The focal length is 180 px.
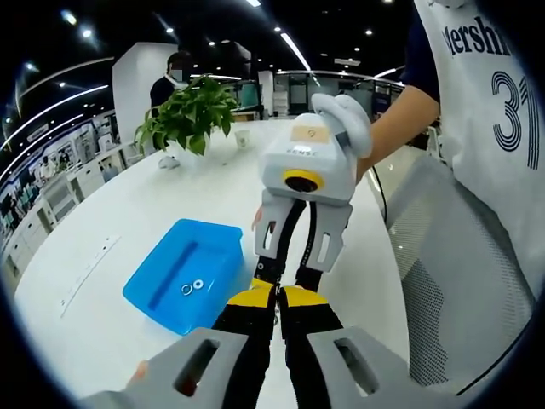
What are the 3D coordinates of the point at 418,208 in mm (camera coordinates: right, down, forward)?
(268, 6, 260)

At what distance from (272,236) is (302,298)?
0.079 m

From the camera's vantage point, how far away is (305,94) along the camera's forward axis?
509.9 cm

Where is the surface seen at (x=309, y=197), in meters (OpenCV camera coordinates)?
(0.029, -0.007, 0.155)

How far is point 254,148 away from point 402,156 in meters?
3.956

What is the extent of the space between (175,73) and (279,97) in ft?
17.106

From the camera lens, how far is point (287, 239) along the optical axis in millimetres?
168

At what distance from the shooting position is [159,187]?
512mm

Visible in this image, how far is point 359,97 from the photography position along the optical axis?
454.5 cm

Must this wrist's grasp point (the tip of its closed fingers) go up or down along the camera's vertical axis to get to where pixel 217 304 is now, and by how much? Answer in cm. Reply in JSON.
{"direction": "down", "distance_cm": 6.7}

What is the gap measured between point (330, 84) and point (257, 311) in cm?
632.2

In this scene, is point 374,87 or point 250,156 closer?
point 250,156

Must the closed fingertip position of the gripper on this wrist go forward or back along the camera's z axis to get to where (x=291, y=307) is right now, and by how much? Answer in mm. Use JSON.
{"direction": "back", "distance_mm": 35}

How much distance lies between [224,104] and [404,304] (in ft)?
2.231

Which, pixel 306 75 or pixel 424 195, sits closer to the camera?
pixel 424 195

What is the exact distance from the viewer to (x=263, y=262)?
159 millimetres

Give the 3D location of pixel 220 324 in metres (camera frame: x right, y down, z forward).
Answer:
(-0.023, 0.051, 0.062)

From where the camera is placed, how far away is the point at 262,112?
1.712 m

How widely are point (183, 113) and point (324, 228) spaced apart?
0.518 meters

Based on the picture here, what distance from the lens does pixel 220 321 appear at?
64 mm

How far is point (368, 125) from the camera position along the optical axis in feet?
0.354

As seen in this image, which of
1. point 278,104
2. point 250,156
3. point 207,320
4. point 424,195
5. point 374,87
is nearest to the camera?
point 207,320

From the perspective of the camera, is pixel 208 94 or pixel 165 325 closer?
pixel 165 325

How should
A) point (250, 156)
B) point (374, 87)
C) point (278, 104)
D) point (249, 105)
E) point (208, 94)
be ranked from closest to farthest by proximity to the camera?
point (208, 94) → point (250, 156) → point (249, 105) → point (374, 87) → point (278, 104)

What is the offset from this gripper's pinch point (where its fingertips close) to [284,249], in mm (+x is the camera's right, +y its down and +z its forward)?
(5, -17, 50)

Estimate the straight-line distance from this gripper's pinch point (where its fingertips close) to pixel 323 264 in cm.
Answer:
4.9

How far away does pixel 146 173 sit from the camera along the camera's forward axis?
25.45 inches
